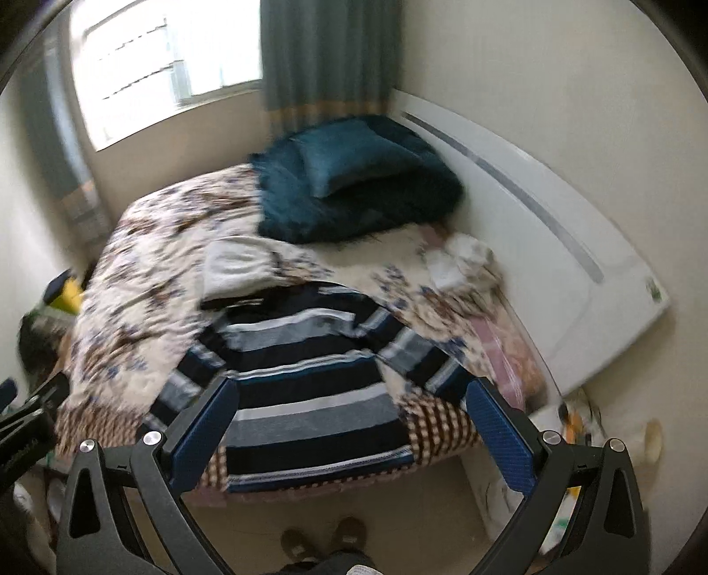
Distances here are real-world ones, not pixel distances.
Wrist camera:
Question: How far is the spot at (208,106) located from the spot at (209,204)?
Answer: 843 mm

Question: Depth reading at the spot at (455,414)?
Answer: 623 mm

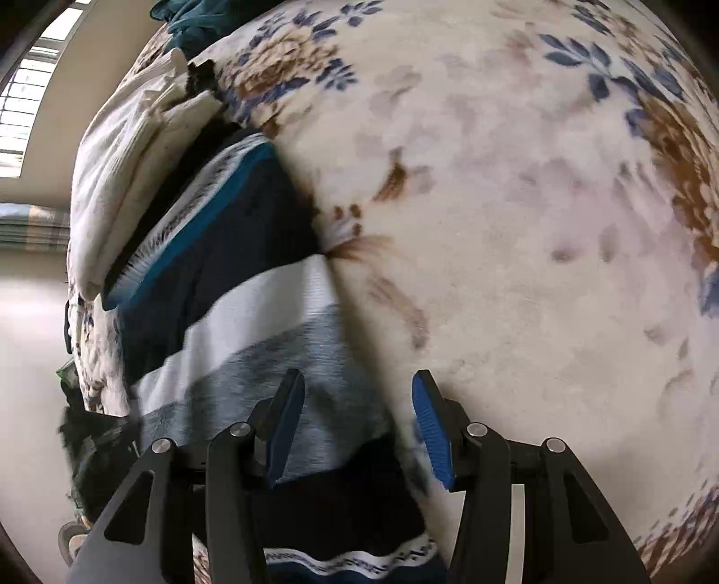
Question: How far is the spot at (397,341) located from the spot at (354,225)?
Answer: 72 mm

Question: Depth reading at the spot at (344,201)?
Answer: 160 mm

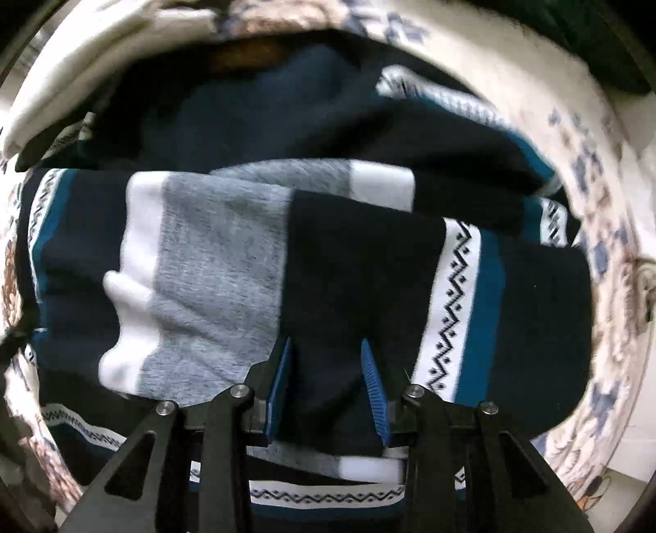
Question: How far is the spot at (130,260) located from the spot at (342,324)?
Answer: 121 mm

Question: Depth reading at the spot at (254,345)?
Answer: 109 mm

